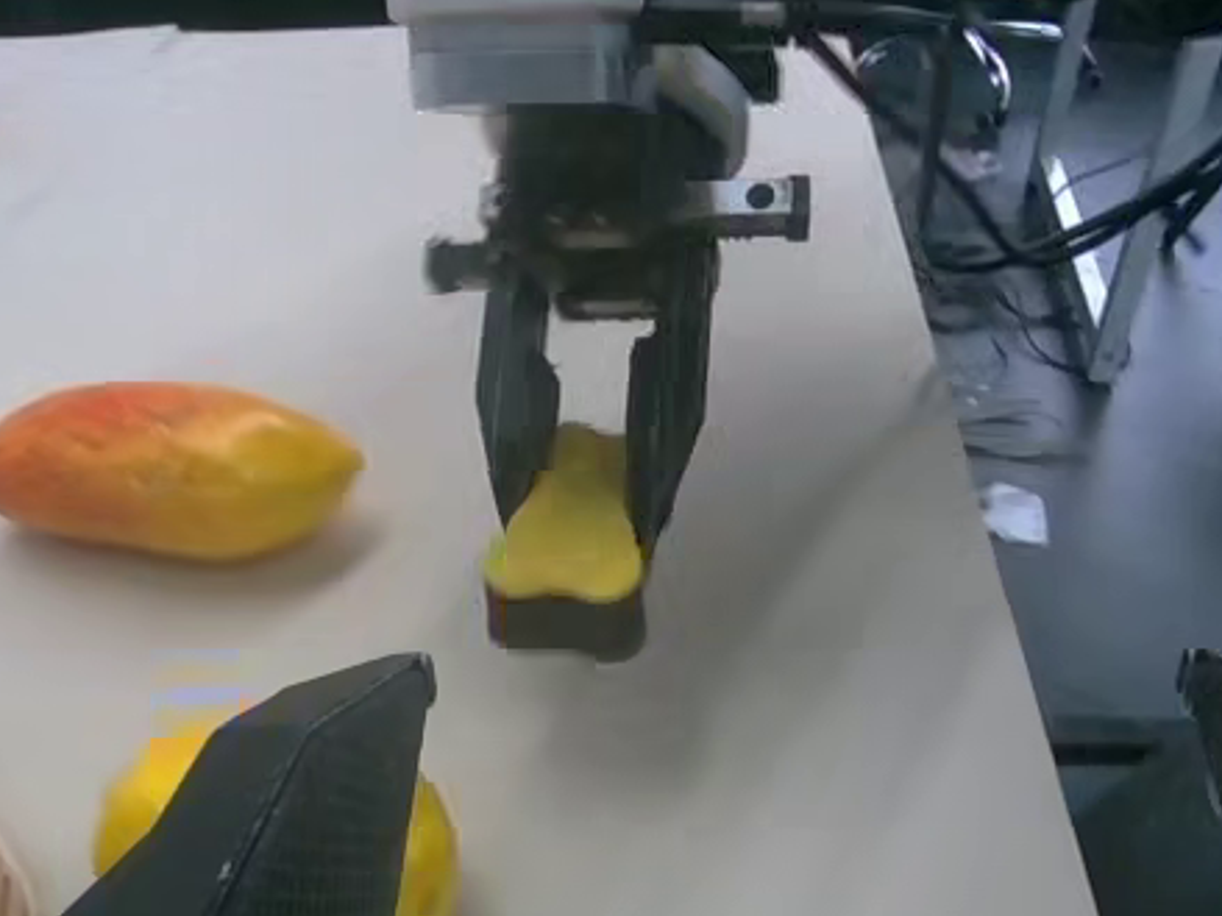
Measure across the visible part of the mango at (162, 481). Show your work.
Physical span ≈ 4.9 cm
Opposite edges: (151, 553), (179, 385)
Span in the image = √((179 - 151)² + (553 - 385)²) = 170 px
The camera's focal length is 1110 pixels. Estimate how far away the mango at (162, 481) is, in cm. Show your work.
Distance from the camera = focal length · physical span / span in the image = 1110 · 4.9 / 170 = 32.0 cm
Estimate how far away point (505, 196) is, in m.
0.228
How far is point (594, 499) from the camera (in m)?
0.241
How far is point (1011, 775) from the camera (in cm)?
27.3
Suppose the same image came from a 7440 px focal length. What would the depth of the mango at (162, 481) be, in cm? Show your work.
Distance from the camera = focal length · physical span / span in the image = 7440 · 4.9 / 170 = 214.4 cm
